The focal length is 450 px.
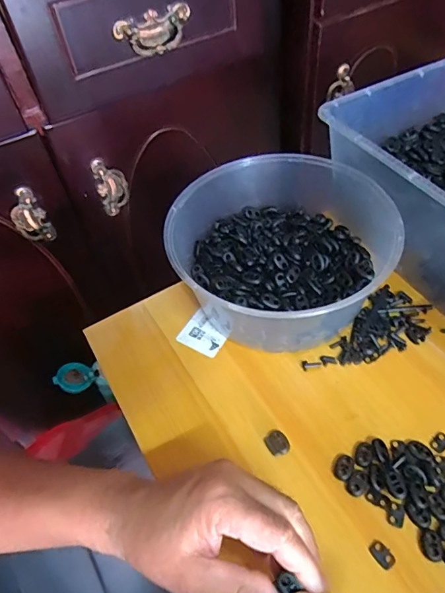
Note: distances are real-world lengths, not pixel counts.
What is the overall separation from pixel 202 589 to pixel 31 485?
0.142m

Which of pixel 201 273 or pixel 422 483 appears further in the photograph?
pixel 201 273

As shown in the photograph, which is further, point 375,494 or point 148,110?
point 148,110

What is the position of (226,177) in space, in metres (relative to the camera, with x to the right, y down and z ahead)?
(0.005, -0.135, 0.515)

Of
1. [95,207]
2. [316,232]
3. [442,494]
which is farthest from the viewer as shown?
[95,207]

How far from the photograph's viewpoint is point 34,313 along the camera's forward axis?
716 millimetres

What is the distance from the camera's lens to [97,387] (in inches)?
31.63

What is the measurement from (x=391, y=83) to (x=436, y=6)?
0.745ft

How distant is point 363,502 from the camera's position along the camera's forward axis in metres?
0.369

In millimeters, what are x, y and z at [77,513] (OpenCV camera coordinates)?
(-99, 148, 307)

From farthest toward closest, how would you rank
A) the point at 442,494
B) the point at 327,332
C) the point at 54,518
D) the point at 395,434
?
the point at 327,332 → the point at 395,434 → the point at 442,494 → the point at 54,518

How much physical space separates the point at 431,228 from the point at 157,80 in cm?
35.7

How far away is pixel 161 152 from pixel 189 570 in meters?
0.513

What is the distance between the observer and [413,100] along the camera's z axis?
550 mm

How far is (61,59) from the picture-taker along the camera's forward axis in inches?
18.86

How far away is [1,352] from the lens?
2.382 ft

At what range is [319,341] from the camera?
1.526 feet

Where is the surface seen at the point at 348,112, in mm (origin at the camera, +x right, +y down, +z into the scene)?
(145, -210, 516)

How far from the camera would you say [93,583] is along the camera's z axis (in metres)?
0.393

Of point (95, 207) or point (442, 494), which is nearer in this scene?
point (442, 494)

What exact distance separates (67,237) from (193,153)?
21.7cm

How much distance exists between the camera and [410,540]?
349mm

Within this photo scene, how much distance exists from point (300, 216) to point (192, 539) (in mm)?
382
